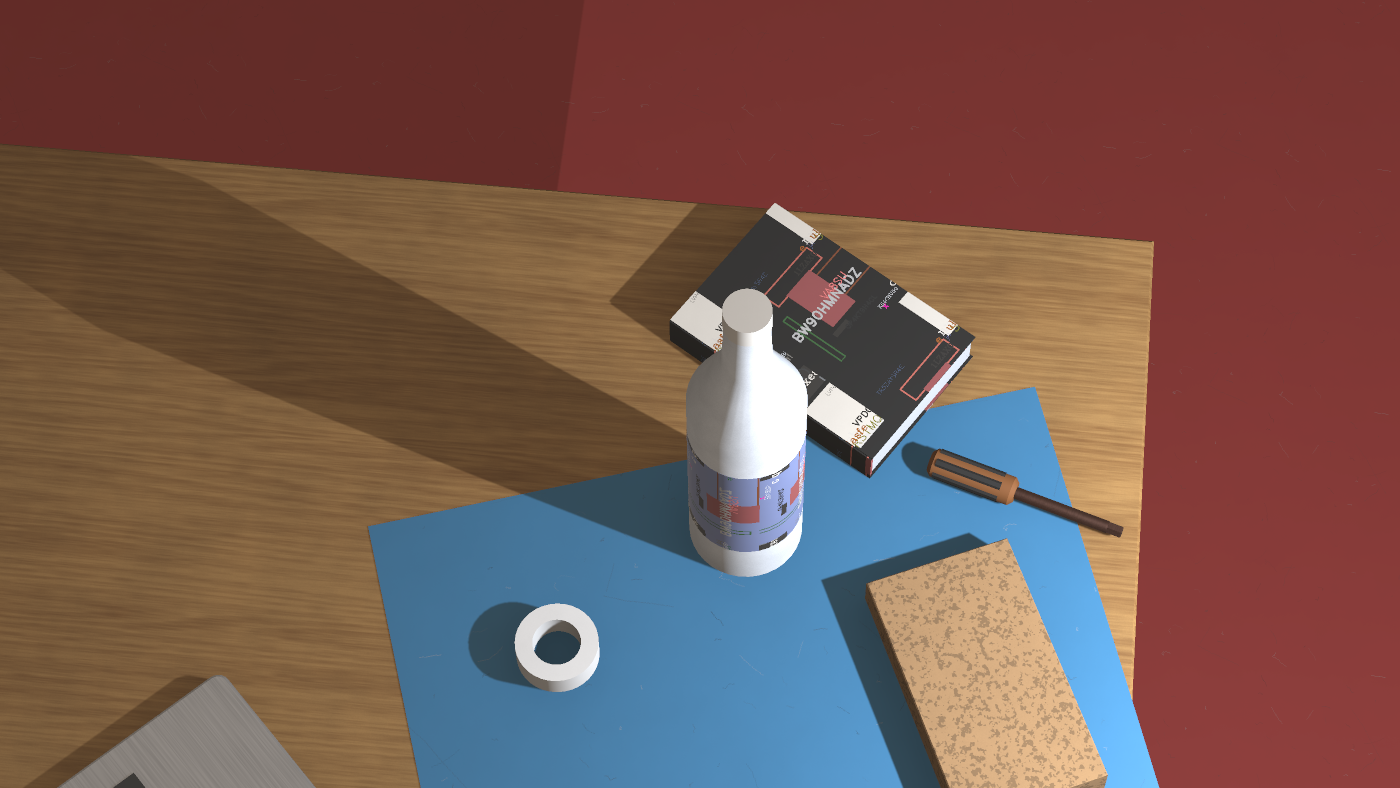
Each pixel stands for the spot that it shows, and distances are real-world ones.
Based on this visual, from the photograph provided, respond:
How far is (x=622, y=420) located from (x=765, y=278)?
0.139 meters

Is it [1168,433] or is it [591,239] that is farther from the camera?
[1168,433]

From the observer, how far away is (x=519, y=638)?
7.176ft

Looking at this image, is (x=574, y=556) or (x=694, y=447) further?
(x=574, y=556)

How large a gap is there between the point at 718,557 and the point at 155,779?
394 millimetres

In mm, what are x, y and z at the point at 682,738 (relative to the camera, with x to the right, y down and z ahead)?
(-11, 225, 2175)

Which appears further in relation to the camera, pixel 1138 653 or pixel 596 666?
pixel 1138 653

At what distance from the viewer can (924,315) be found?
7.492 ft

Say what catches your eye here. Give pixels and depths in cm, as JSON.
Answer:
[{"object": "book", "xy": [834, 336], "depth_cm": 227.7}, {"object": "screwdriver", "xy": [1004, 488], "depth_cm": 223.3}]

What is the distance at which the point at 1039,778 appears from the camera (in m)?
2.132

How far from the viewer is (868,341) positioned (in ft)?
7.463

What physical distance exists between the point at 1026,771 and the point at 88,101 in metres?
1.594

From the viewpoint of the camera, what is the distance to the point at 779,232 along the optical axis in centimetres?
231.5

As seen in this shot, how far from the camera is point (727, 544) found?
2.186m

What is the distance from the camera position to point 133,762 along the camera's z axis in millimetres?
2158

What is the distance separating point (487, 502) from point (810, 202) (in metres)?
1.130

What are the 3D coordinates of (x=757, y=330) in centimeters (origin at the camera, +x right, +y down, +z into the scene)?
(3.4, -3.8, 197.0)

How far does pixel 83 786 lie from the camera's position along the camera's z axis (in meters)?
2.150
